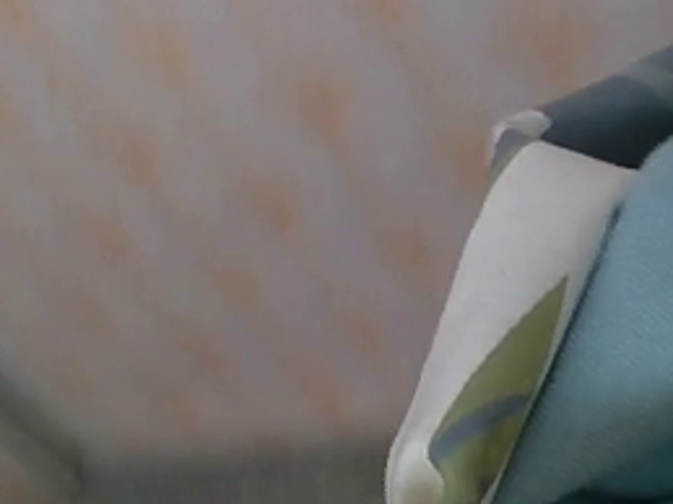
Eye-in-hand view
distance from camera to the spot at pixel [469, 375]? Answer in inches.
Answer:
Around 3.4 inches
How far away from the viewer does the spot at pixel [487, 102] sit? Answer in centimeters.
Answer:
Around 55.0 centimeters
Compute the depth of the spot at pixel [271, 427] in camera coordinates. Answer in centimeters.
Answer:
Around 83.7 centimeters
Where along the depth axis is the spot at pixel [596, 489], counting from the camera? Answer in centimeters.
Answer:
Around 9.8 centimeters
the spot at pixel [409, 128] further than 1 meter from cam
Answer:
Nope
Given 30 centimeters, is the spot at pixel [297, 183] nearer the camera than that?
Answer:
Nope
